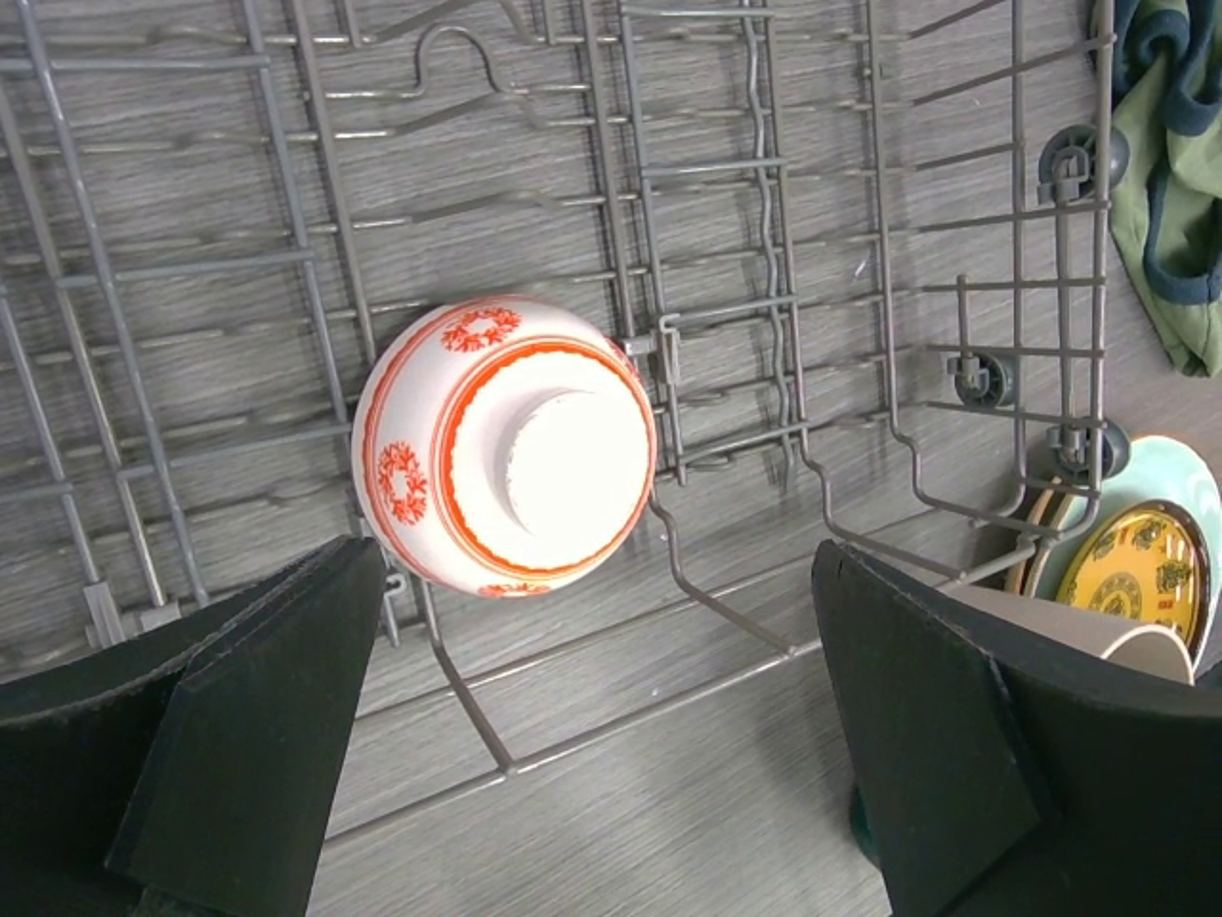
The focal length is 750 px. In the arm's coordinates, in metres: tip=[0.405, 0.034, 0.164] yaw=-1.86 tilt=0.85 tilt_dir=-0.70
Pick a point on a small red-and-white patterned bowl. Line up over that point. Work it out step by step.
Small red-and-white patterned bowl: at (506, 440)
Going straight down, the gripper lands at: (474, 489)
Gap right in the picture ≈ 0.008 m
Gap up in the picture ≈ 0.016 m
Picture right, in the arm's axes = (cos(yaw), sin(yaw)) = (cos(-1.86), sin(-1.86)) = (-0.285, -0.958)
Picture up, in the arm's axes = (-sin(yaw), cos(yaw)) = (0.958, -0.285)
Move = gap right × picture right + gap up × picture up = 0.008 × (-0.285, -0.958) + 0.016 × (0.958, -0.285) = (0.013, -0.012) m
Target = tip + move = (0.405, 0.034) + (0.013, -0.012) = (0.418, 0.022) m
Distance to move = √(0.013² + (-0.012)²) = 0.018 m
Lined up to begin with (within 0.02 m)? 0.018 < 0.02, so yes
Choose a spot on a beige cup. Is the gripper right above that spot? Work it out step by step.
Beige cup: at (1148, 648)
Going straight down, the gripper lands at: (474, 489)
Gap right in the picture ≈ 0.258 m
Gap up in the picture ≈ -0.072 m
Picture right, in the arm's axes = (cos(yaw), sin(yaw)) = (cos(-1.86), sin(-1.86)) = (-0.285, -0.958)
Picture up, in the arm's axes = (-sin(yaw), cos(yaw)) = (0.958, -0.285)
Move = gap right × picture right + gap up × picture up = 0.258 × (-0.285, -0.958) + (-0.072) × (0.958, -0.285) = (-0.143, -0.227) m
Target = tip + move = (0.405, 0.034) + (-0.143, -0.227) = (0.262, -0.193) m
Distance to move = √((-0.143)² + (-0.227)²) = 0.268 m
Lined up (within 0.02 m)? 0.268 ≥ 0.02, so no
